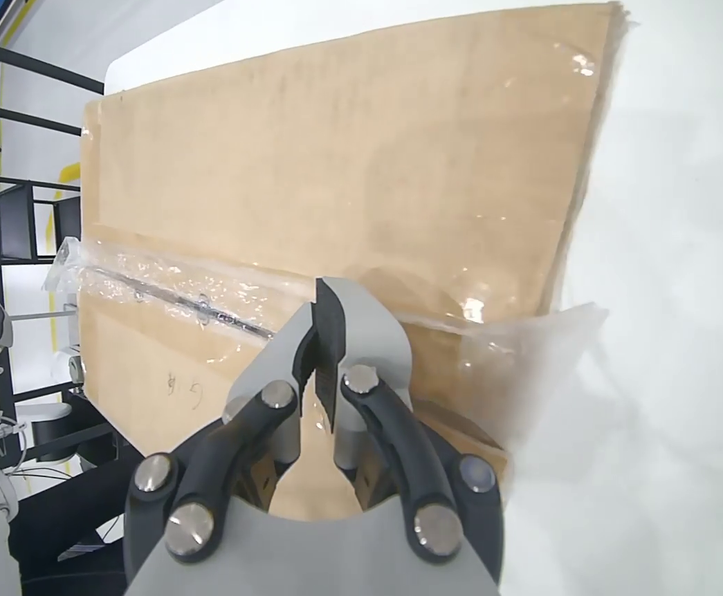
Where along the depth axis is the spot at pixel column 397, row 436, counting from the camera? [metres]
0.070
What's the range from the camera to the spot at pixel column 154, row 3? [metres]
1.245
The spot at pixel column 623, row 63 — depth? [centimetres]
20.7
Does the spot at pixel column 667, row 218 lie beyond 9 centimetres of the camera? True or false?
True
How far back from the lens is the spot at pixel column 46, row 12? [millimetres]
1778
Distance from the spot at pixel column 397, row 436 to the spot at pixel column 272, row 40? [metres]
0.411
